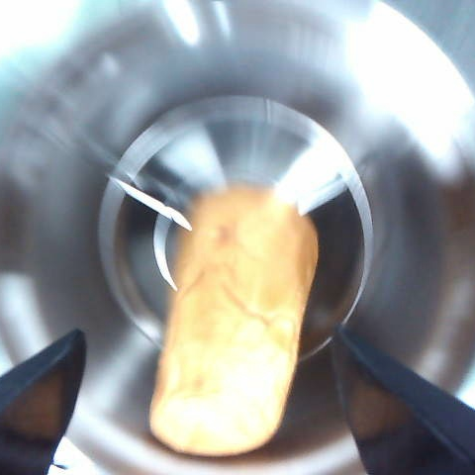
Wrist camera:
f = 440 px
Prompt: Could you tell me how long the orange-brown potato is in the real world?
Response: 3.6 inches

